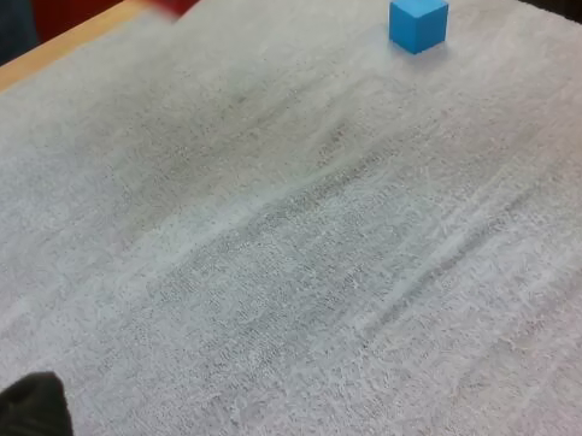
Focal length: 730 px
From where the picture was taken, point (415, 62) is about 70 cm away.
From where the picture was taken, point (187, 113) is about 67 cm away.
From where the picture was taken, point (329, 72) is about 70 cm away.
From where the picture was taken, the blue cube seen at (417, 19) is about 68 cm away.
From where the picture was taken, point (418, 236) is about 54 cm away.
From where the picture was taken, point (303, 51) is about 72 cm away.
